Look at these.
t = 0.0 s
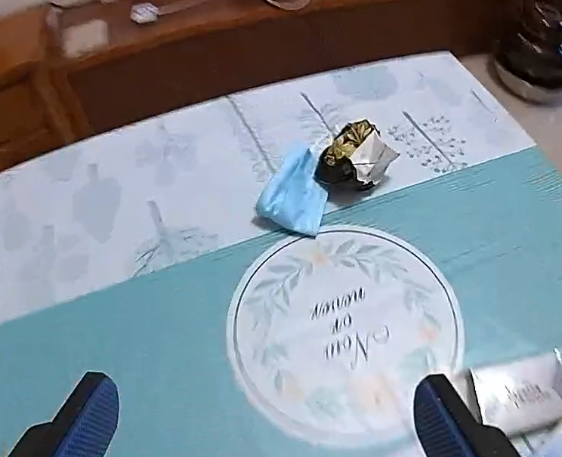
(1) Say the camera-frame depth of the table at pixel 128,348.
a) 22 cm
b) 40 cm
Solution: b
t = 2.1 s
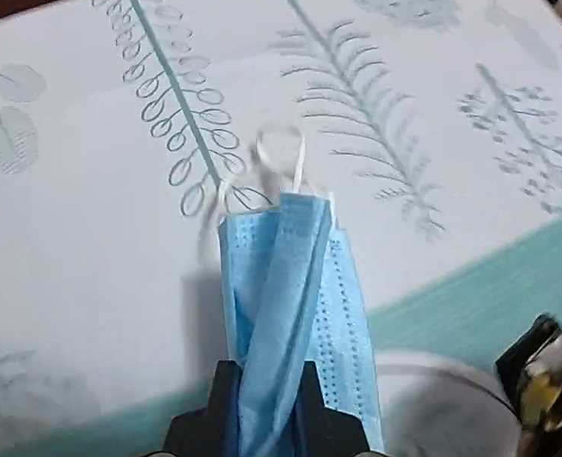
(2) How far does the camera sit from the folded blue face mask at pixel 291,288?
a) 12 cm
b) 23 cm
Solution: a
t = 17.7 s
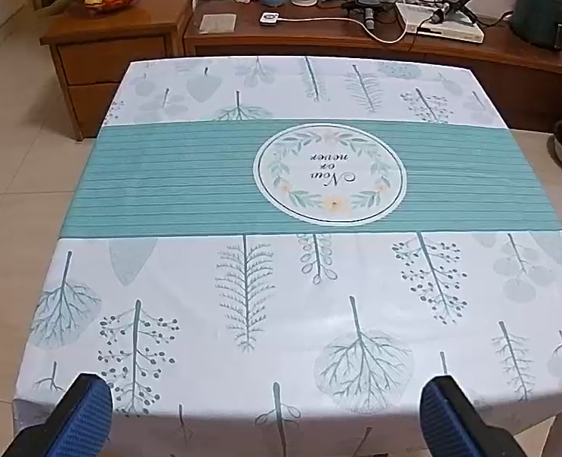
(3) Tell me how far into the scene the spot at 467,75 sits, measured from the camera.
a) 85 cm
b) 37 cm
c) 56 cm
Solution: a
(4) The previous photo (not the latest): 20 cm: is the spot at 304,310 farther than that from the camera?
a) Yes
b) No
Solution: b
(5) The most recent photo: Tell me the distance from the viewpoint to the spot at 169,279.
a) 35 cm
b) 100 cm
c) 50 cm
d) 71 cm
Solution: c
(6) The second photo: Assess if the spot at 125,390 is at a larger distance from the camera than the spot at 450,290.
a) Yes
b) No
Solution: b
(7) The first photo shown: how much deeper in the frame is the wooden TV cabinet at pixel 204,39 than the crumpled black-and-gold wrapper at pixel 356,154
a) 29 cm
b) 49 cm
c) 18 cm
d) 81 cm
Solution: d
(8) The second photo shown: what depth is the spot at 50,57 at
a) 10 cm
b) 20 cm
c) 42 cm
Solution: b
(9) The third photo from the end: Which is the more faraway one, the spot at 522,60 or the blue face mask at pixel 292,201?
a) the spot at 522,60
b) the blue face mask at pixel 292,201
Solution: a
